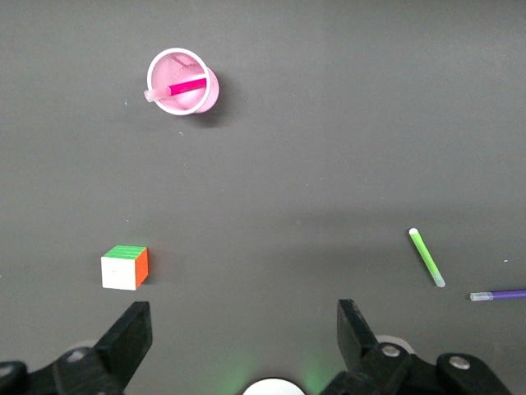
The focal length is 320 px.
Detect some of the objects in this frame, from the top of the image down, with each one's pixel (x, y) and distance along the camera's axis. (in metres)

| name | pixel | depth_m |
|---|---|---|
| pink cup | [173, 66] | 0.503 |
| pink marker | [157, 94] | 0.448 |
| green marker | [413, 233] | 0.585 |
| white green orange cube | [123, 267] | 0.564 |
| purple marker | [511, 294] | 0.608 |

